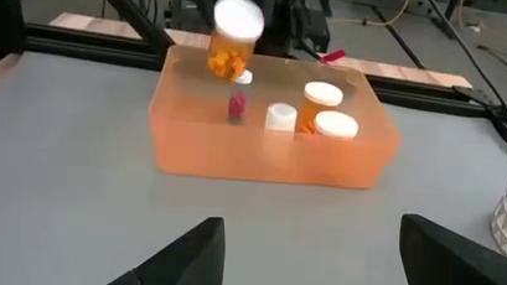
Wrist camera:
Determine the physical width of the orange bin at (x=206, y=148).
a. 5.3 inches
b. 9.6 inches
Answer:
b
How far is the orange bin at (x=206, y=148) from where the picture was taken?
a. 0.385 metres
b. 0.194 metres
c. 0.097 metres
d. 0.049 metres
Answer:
a
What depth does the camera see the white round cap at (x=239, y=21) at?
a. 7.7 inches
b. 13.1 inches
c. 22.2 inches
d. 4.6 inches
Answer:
b
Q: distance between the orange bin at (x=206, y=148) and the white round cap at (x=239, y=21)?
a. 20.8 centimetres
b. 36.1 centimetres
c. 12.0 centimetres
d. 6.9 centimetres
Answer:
c
